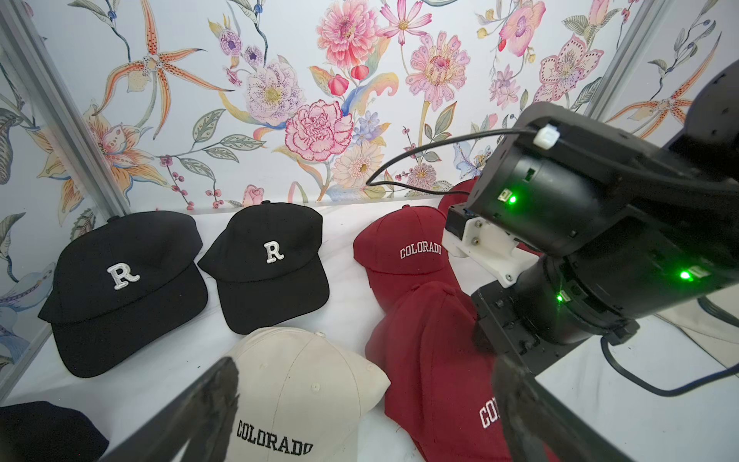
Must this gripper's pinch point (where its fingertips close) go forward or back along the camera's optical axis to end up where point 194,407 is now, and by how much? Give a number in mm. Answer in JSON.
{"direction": "back", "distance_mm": 22}

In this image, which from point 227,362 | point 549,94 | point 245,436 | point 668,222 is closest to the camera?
point 227,362

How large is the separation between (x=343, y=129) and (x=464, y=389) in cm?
52.3

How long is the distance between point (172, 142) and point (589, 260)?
2.200 feet

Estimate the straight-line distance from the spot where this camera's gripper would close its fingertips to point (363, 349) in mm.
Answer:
302

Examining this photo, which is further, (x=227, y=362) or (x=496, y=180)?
(x=496, y=180)

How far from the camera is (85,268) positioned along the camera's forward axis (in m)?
0.35

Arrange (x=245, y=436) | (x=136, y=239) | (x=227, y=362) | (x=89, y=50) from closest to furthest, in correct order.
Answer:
1. (x=227, y=362)
2. (x=245, y=436)
3. (x=136, y=239)
4. (x=89, y=50)

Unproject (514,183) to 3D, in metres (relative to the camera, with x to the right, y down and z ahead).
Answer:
(0.077, -0.020, 0.135)

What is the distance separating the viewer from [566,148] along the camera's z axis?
0.12m

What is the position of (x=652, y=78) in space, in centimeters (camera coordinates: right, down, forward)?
(68.3, -32.6, 61.6)

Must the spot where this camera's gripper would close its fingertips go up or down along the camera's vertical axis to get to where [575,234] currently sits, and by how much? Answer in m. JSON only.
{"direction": "up", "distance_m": 0.046}

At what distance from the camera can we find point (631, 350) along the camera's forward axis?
41.0cm

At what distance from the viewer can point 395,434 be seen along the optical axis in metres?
0.30

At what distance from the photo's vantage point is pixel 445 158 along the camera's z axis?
2.354 feet

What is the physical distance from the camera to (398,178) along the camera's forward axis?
0.71 m

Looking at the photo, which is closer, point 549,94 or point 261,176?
point 261,176

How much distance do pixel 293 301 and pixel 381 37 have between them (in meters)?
0.51

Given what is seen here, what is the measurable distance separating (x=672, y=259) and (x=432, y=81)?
58.4 centimetres

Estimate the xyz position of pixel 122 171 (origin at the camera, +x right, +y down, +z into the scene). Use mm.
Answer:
(-503, -104, 534)

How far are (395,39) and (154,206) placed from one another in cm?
63.2

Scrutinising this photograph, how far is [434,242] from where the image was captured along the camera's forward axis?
45.0cm

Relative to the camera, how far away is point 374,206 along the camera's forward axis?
0.66 metres

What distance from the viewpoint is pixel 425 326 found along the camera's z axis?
0.30m

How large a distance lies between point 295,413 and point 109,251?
1.120 feet

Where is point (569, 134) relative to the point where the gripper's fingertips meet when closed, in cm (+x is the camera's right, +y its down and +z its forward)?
(9.6, -9.0, 2.7)

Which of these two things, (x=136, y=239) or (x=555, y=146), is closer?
(x=555, y=146)
